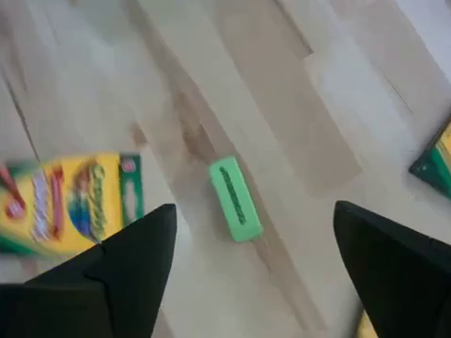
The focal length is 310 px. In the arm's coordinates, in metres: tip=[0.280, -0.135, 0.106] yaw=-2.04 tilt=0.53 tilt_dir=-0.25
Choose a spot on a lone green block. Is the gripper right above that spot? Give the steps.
Lone green block: at (234, 196)
Going straight down, the gripper lands at: (266, 217)
Offset right in the image ≈ -0.022 m
Offset up in the image ≈ 0.015 m
Image right, in the arm's axes = (cos(yaw), sin(yaw)) = (cos(-2.04), sin(-2.04)) = (-0.452, -0.892)
Image up, in the arm's axes = (-sin(yaw), cos(yaw)) = (0.892, -0.452)
Move = offset right · image right + offset up · image up = -0.022 · (-0.452, -0.892) + 0.015 · (0.892, -0.452) = (0.023, 0.013) m
Goal = tip + move = (0.280, -0.135) + (0.023, 0.013) = (0.303, -0.122) m
Length of the move = √(0.023² + 0.013²) = 0.026 m
Lined up (within 0.02 m)? 0.026 ≥ 0.02, so no
